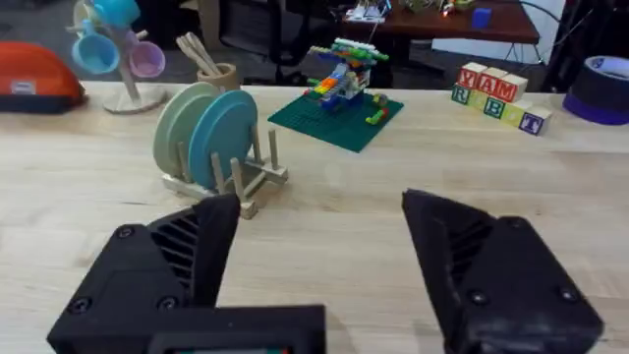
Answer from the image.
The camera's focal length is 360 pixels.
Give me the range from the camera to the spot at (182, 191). approximately 42.5cm
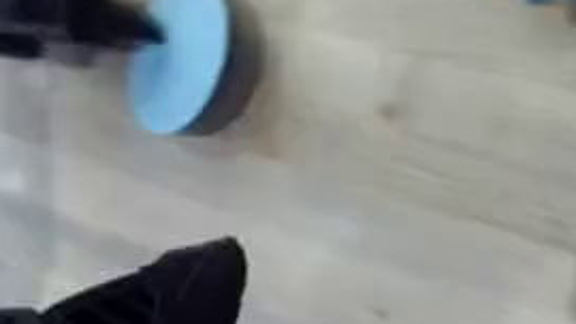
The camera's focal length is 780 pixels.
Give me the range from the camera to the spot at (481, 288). approximately 46.1cm
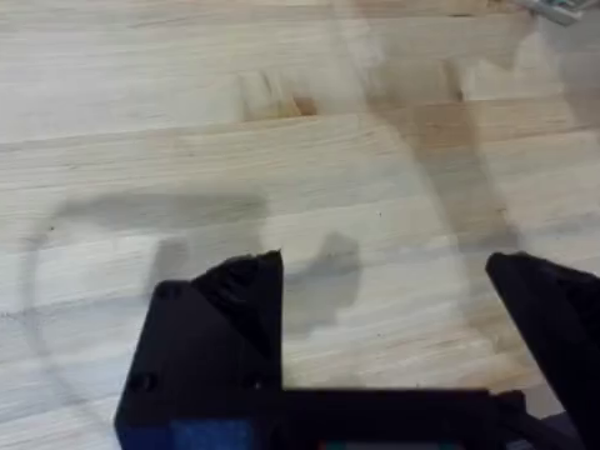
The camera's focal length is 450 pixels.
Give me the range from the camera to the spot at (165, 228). approximately 40.5cm
